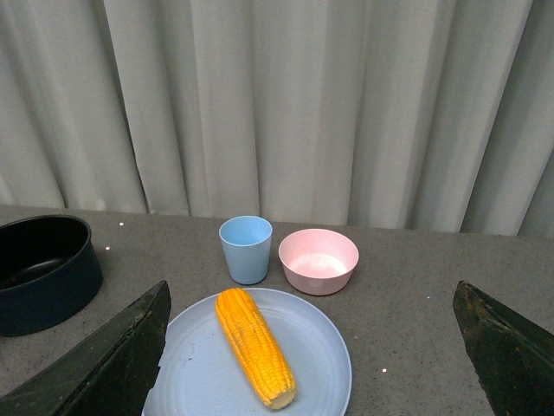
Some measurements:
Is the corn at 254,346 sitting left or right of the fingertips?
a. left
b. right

a.

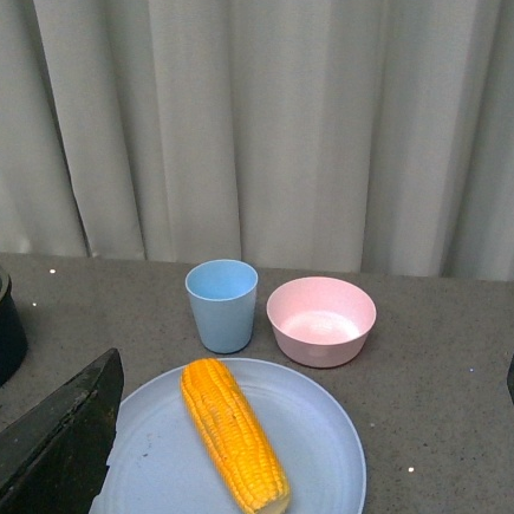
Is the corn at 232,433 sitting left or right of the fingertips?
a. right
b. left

b.

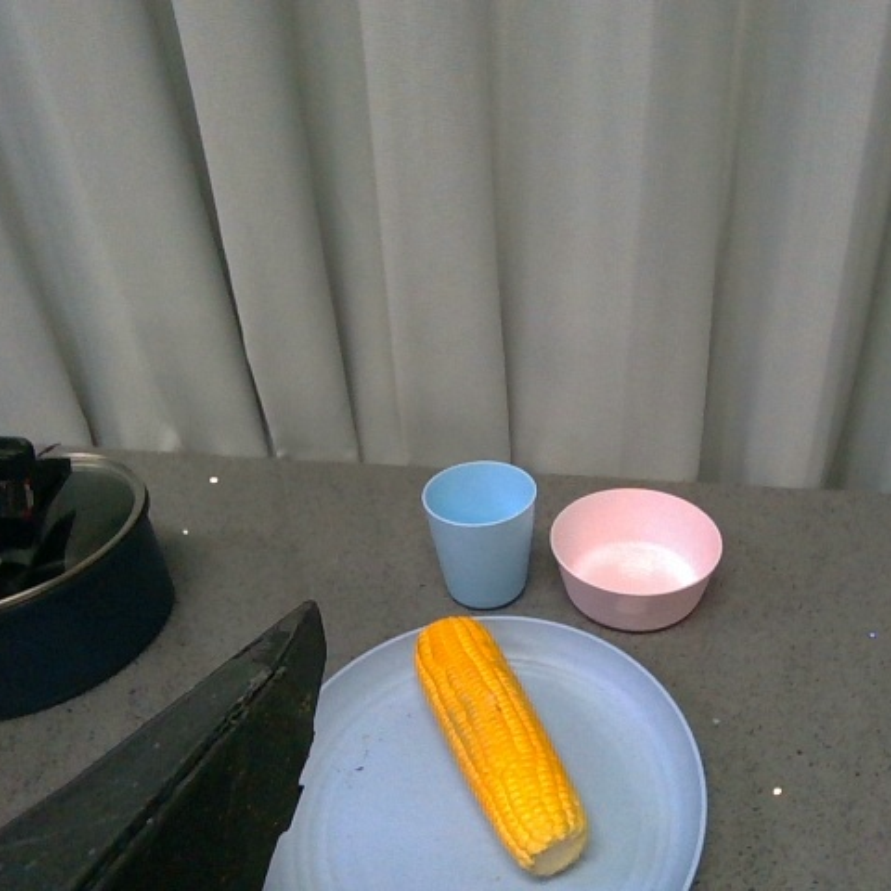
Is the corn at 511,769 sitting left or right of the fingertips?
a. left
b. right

a.

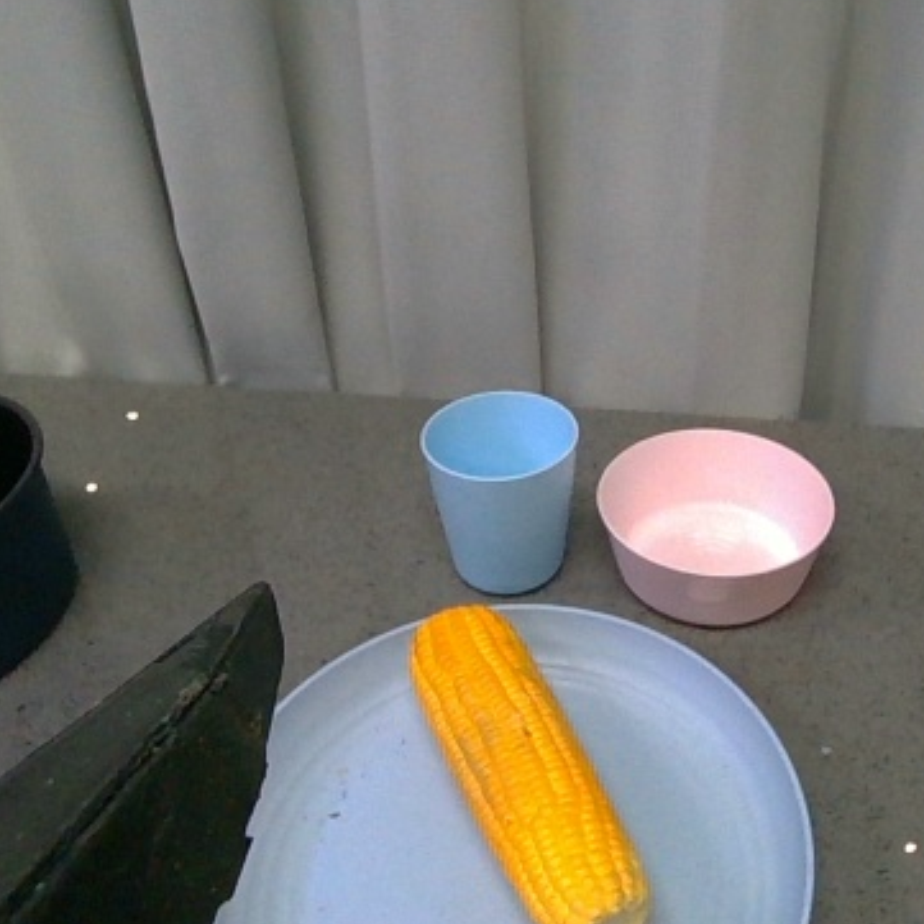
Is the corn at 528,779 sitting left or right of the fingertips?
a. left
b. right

a.

